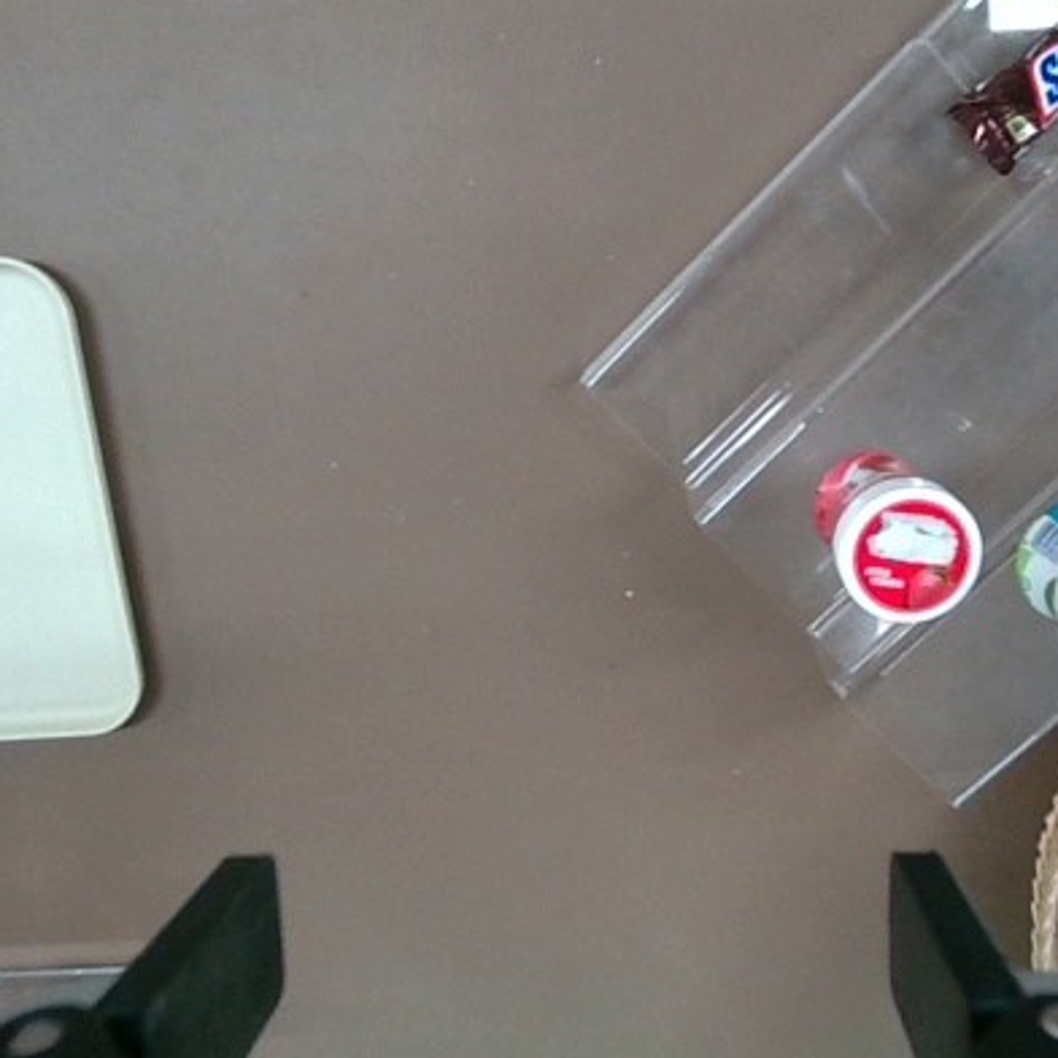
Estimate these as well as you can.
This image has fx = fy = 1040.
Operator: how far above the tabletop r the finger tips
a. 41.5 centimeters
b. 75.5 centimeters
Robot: a
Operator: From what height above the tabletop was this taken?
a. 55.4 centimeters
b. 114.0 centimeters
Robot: a
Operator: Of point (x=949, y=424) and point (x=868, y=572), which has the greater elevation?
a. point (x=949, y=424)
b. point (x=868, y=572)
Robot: b
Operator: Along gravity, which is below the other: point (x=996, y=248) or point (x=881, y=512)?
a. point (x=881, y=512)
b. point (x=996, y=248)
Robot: b
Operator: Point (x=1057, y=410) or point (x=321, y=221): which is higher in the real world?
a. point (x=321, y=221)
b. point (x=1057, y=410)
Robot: b
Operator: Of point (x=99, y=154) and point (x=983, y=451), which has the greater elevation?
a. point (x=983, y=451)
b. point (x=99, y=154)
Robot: a
